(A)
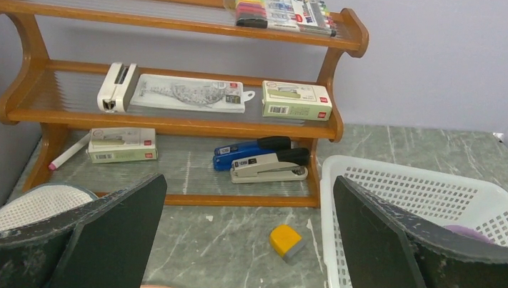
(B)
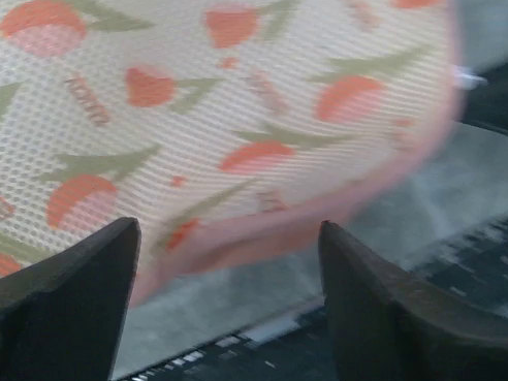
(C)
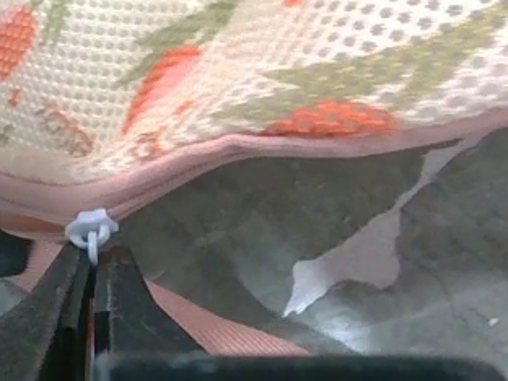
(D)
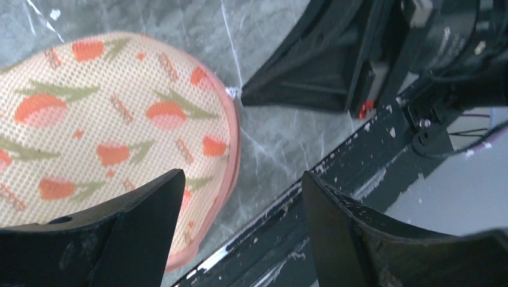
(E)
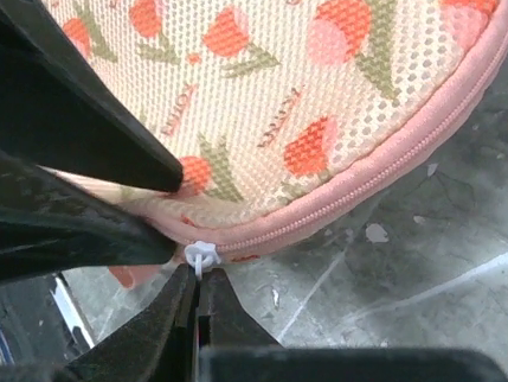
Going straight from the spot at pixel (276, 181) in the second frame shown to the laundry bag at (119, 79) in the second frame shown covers 0.075 m.
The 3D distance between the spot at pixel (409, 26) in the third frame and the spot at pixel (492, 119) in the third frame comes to 0.021 m.
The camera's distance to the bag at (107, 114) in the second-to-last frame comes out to 0.190 m.
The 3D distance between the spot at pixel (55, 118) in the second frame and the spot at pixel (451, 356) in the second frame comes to 0.162 m.
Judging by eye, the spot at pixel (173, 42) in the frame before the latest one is 0.237 m from the camera.
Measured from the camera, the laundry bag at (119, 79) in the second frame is 0.176 m away.
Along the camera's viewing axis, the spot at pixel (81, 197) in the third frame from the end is 0.140 m out.
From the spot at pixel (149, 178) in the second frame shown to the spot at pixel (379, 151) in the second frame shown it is 0.094 m.
